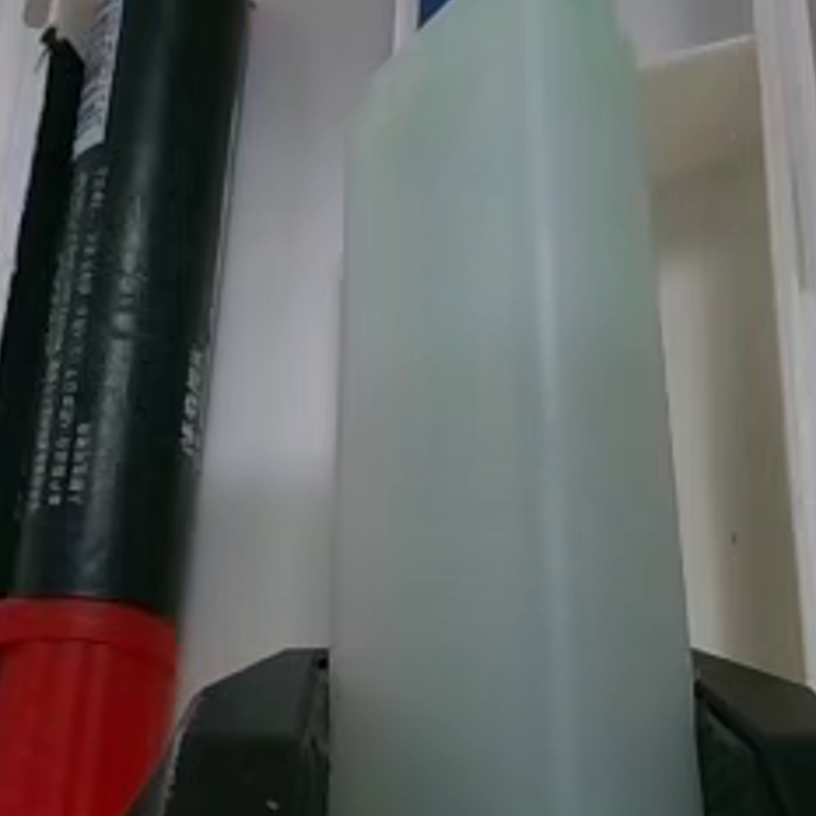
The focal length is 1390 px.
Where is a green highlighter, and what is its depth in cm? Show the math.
Position in the image: (506, 803)
Opposite edges: (330, 688), (691, 688)
Apparent span = 691 - 330 = 361 px
True span: about 2.3 cm
Distance from the camera = focal length * true span / apparent span = 1390 * 2.3 / 361 = 8.9 cm
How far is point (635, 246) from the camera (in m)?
0.10
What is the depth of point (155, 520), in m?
0.14
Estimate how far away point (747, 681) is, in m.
0.09
